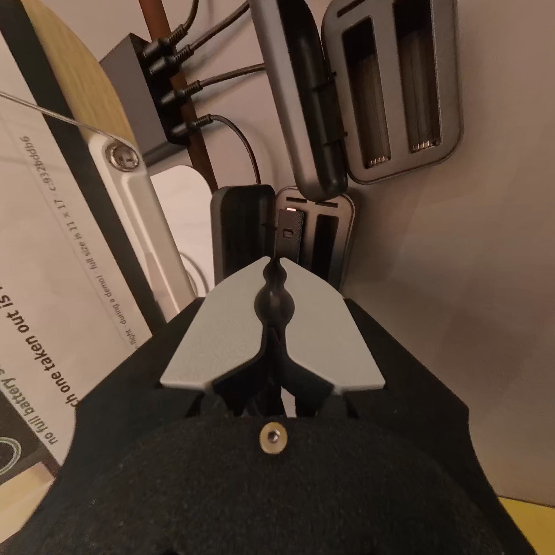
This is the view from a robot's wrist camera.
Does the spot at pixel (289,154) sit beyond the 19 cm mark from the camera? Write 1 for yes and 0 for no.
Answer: 0
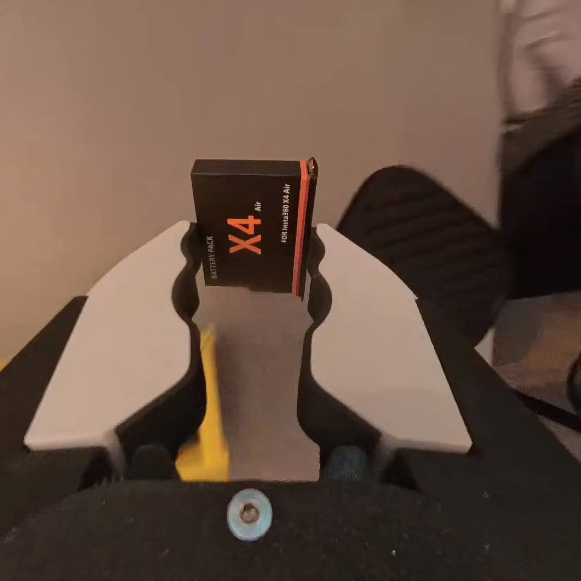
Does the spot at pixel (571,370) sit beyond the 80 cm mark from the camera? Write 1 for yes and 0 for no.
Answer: 1
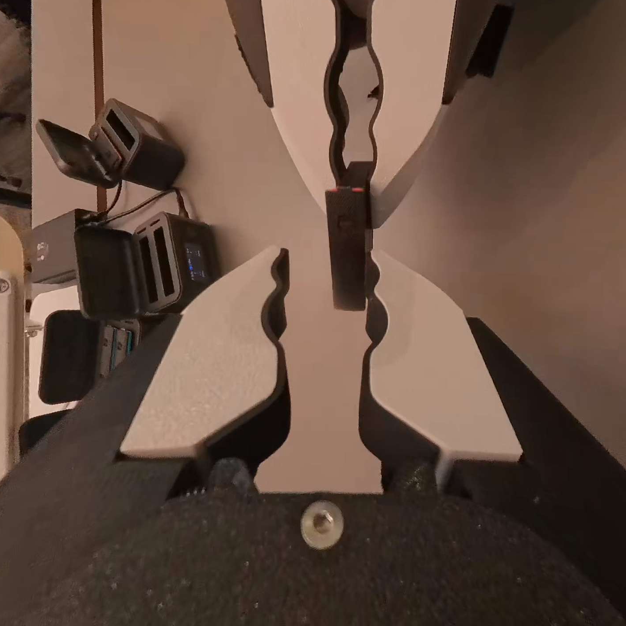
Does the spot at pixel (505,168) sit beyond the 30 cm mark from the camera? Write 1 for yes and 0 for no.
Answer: 0
